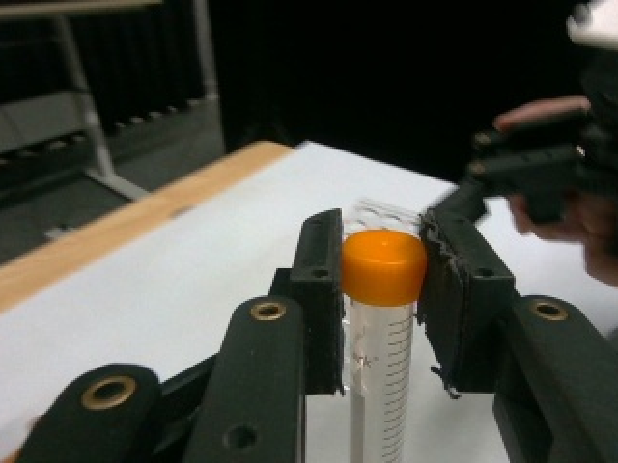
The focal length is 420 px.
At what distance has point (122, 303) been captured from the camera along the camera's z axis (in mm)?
399

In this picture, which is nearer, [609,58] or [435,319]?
[435,319]

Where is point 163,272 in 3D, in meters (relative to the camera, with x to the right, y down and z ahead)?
(-0.145, 0.042, 0.434)

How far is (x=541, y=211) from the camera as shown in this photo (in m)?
0.20

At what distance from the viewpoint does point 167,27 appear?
234.5 centimetres

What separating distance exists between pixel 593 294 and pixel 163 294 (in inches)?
16.58

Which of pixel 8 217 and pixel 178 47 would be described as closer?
pixel 8 217

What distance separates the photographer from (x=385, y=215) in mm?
391

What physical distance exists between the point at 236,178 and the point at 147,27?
6.684 feet

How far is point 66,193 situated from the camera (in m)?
1.81

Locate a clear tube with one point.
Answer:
(379, 377)

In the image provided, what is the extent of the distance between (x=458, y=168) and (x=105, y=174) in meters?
1.44

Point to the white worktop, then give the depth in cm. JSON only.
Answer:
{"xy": [226, 253], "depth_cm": 45.9}

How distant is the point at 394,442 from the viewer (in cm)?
11.2

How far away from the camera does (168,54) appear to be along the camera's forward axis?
2423mm

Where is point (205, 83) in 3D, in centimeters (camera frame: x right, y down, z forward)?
(-64.7, -93.7, 271.8)

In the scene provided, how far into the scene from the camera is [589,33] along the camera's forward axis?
0.511 ft

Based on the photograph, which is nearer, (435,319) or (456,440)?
(435,319)

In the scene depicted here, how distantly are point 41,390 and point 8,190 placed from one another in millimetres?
1859
